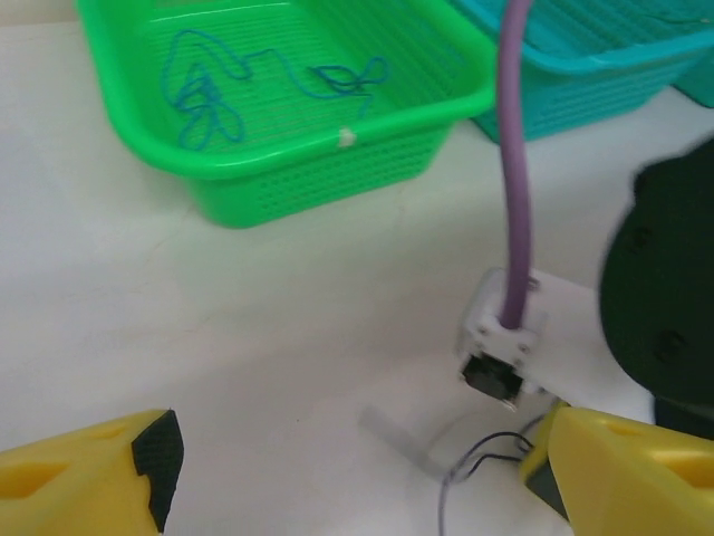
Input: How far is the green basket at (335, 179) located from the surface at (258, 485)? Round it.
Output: 19cm
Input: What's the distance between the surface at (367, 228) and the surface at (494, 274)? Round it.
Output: 16cm
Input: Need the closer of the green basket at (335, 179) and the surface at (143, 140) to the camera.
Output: the surface at (143, 140)
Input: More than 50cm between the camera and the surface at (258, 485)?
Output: no
